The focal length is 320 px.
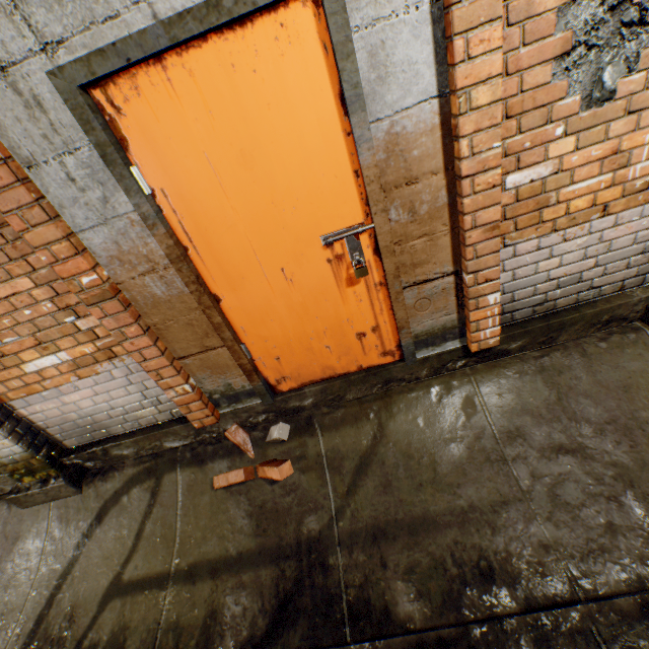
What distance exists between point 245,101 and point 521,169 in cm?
151

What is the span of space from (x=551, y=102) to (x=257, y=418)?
9.14 ft

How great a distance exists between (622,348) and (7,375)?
4476 mm

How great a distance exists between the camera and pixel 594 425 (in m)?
2.17

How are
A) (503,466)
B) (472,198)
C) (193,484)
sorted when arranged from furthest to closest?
(193,484), (503,466), (472,198)

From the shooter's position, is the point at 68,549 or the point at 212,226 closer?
the point at 212,226

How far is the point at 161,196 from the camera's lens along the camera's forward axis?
1701 mm

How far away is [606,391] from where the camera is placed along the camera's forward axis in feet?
7.38

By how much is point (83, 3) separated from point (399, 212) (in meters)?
1.59

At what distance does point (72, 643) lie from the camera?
87.4 inches

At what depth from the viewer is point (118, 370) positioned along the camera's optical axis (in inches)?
96.2

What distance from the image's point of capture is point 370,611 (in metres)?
1.87

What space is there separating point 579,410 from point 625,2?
7.25 feet

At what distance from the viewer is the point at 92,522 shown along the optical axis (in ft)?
8.95

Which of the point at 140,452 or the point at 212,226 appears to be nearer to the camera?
the point at 212,226

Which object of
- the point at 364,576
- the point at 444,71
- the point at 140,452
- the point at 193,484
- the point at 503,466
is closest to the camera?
the point at 444,71

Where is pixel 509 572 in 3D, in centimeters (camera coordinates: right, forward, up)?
(104, 182, -139)

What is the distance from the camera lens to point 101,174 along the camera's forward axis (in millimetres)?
1602

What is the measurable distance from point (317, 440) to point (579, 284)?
223 cm

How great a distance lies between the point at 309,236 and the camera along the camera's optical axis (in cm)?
189

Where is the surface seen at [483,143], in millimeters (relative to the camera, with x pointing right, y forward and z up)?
(768, 1571, 876)

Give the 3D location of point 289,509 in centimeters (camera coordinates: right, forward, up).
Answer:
(-26, 239, -137)

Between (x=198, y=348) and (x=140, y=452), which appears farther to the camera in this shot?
(x=140, y=452)
